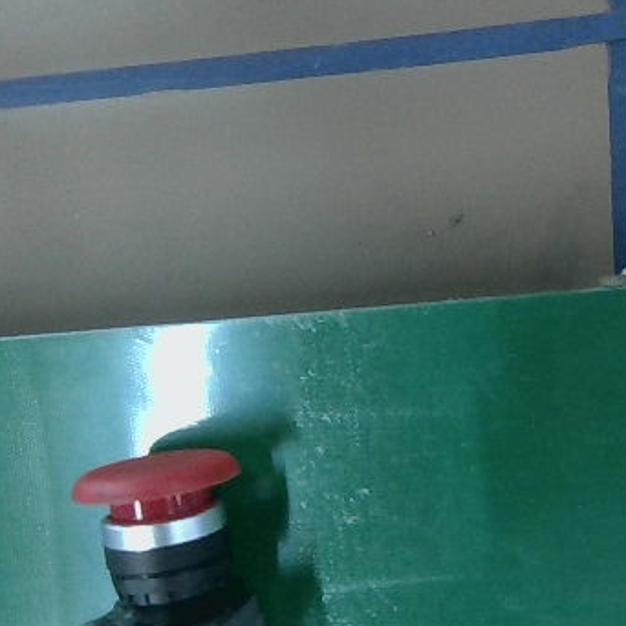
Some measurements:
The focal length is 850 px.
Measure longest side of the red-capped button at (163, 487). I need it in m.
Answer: About 0.039 m
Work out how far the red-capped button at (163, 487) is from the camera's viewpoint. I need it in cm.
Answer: About 20.8 cm
